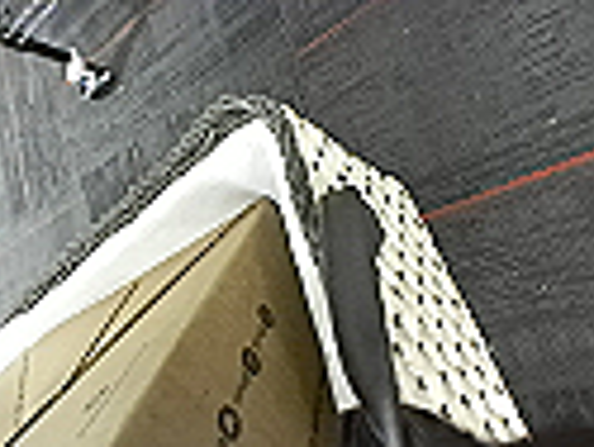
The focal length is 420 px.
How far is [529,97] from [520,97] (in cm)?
1.1

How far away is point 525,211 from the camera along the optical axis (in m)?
0.498

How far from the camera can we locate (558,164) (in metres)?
0.480

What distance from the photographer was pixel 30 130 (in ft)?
3.782

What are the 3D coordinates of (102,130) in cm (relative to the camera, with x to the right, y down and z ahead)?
(-44.6, -21.3, 97.5)

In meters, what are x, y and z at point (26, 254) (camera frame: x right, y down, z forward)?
(-0.735, 0.084, 1.159)

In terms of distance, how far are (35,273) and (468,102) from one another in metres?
1.129

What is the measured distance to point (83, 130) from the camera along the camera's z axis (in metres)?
1.017

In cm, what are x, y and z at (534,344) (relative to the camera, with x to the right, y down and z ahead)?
(28.9, 14.7, 48.8)

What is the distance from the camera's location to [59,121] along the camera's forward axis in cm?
107.4

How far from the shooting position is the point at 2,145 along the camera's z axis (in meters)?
1.238

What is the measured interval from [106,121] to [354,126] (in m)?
0.623

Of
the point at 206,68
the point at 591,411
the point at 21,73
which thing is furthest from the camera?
the point at 21,73

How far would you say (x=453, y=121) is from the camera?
546 mm

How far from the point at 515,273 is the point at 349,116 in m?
0.322

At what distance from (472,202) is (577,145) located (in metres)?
0.133

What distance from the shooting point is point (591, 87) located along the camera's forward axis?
46.2 cm

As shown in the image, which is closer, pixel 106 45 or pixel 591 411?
pixel 591 411

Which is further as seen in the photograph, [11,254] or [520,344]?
[11,254]

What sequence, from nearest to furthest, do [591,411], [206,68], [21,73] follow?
1. [591,411]
2. [206,68]
3. [21,73]

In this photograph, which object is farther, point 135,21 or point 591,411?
point 135,21

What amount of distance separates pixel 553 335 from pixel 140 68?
896 mm

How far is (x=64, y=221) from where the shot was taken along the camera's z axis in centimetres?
105.9
